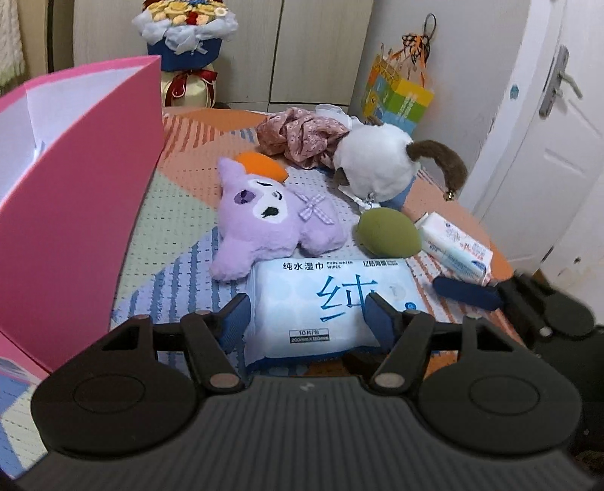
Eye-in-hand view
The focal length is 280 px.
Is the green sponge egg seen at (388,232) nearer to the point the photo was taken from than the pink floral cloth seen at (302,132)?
yes
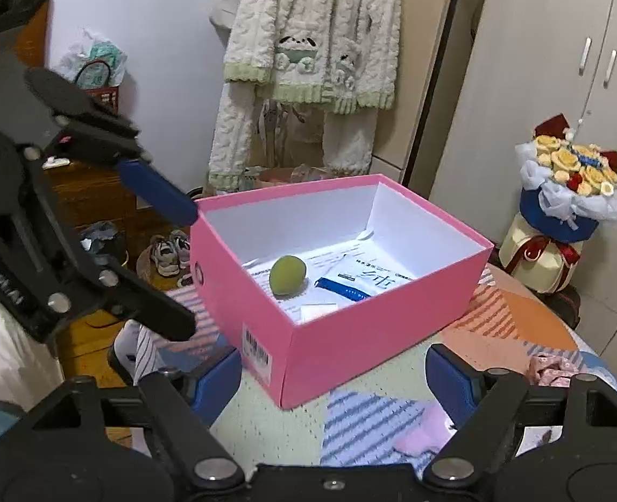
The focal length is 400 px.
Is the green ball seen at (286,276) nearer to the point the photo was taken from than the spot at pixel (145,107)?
yes
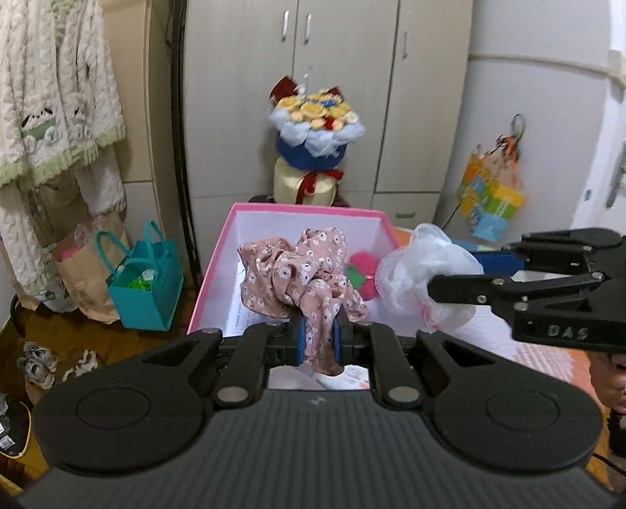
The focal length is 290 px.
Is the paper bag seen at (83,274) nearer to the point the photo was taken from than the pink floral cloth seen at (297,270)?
no
